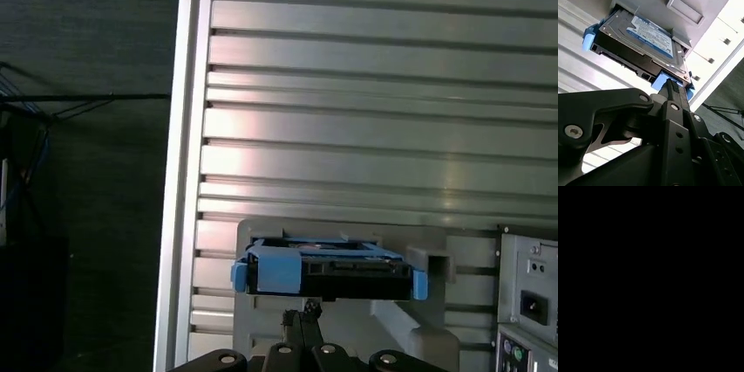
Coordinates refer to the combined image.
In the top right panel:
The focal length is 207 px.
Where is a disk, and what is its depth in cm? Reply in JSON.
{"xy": [643, 37], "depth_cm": 22.6}
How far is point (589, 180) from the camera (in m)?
0.06
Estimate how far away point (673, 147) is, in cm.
8.4
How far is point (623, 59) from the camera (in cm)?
19.5
